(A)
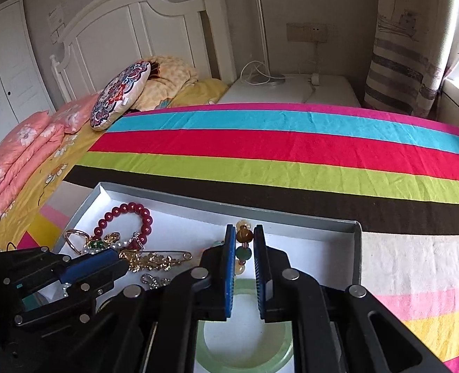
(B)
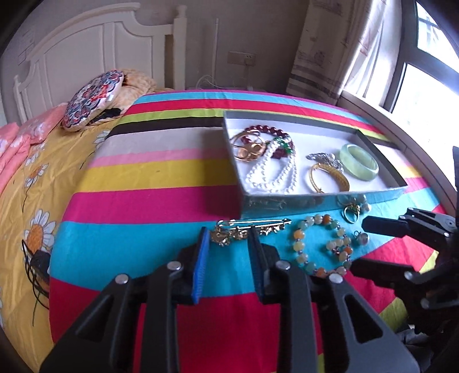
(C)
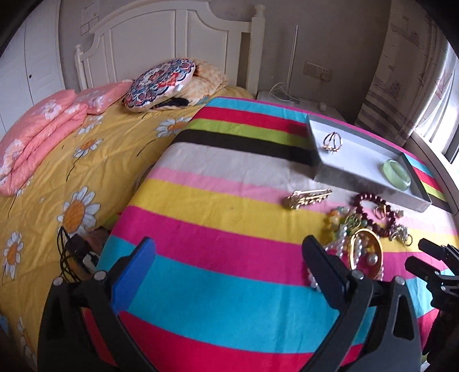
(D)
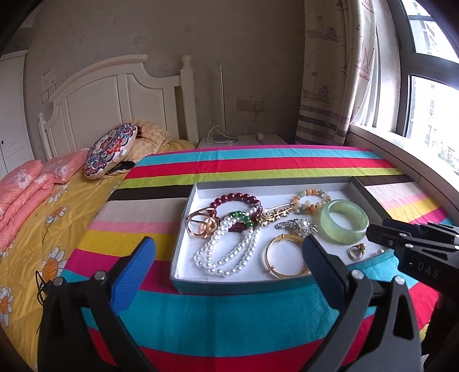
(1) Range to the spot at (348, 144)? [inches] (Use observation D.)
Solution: About 26.2 inches.
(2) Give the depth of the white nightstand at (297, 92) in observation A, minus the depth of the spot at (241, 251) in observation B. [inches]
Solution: 22.9 inches.
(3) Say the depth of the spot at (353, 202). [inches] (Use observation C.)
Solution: About 8.0 inches.
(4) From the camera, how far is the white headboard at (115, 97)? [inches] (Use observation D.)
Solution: About 35.4 inches.
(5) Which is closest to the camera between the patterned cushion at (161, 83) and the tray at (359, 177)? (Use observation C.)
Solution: The tray.
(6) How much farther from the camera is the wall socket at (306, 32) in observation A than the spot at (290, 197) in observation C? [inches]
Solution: 20.5 inches.
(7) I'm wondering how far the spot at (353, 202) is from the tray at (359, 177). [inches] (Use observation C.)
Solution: About 1.4 inches.
